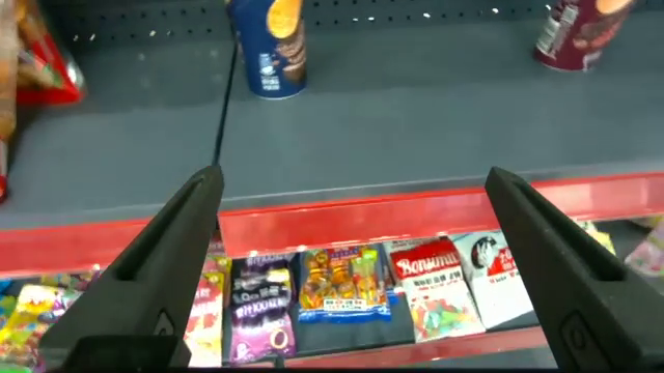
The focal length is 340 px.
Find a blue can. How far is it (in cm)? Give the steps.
Pixel: (267, 47)
Endpoints: (242, 50), (305, 47)
Apparent size = √((305 − 242)² + (50 − 47)²) = 63 px
Actual size ≈ 6.0 cm
Distance = focal length × actual size / apparent size = 340 × 6.0 / 63 = 32.4 cm
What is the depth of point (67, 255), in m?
0.27
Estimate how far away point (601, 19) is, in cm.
33.2
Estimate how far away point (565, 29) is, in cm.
35.3
